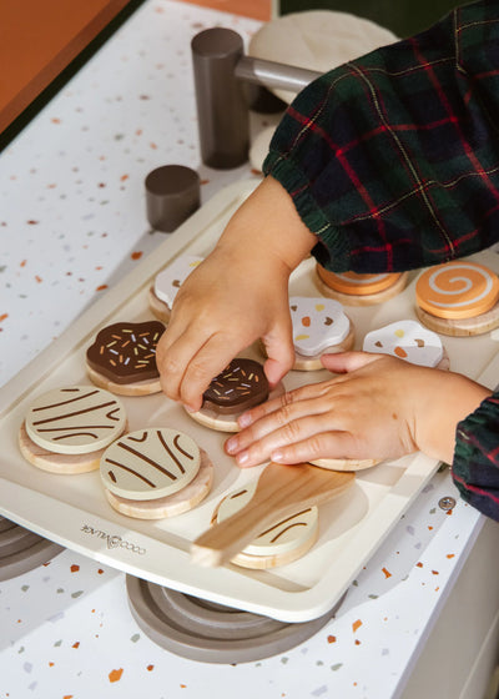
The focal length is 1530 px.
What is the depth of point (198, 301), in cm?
72.5
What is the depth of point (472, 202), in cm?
77.3
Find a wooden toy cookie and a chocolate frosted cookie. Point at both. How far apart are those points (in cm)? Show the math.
Wooden toy cookie: at (155, 473), depth: about 68.0 cm
Chocolate frosted cookie: at (233, 395), depth: about 72.6 cm
Difference in the image plane: about 4.8 cm
Depth difference = 72.6 - 68.0 = 4.6 cm
Total distance = sqrt(difference in the image plane^2 + depth difference^2) = sqrt(4.8^2 + 4.6^2) = 6.6 cm
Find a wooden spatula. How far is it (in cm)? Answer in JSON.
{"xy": [268, 508], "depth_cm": 66.2}
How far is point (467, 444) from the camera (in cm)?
67.7
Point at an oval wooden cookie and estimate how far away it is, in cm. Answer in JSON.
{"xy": [55, 458], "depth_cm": 70.0}
